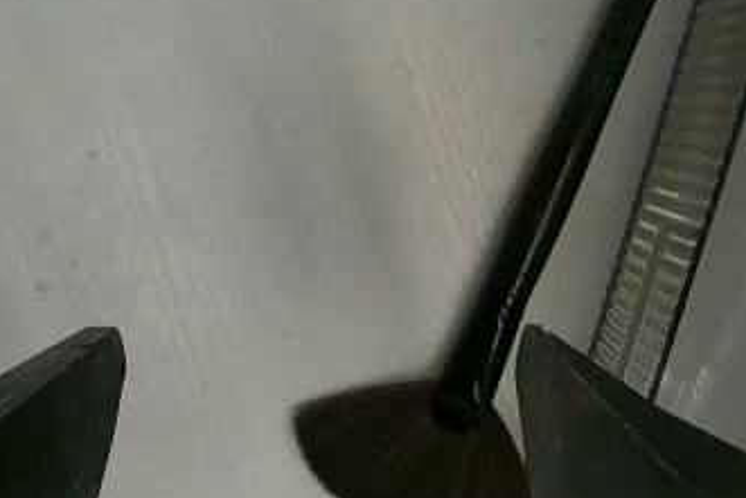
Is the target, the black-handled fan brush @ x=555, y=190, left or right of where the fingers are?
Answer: For the black-handled fan brush @ x=555, y=190, it's right.
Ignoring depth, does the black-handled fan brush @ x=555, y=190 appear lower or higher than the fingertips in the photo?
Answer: In the photo, the black-handled fan brush @ x=555, y=190 appears higher than the fingertips.
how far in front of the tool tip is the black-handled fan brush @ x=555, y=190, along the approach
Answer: About 88 mm along the axis.
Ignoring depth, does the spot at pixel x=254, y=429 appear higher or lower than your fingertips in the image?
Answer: In the image, the spot at pixel x=254, y=429 appears lower than the fingertips.
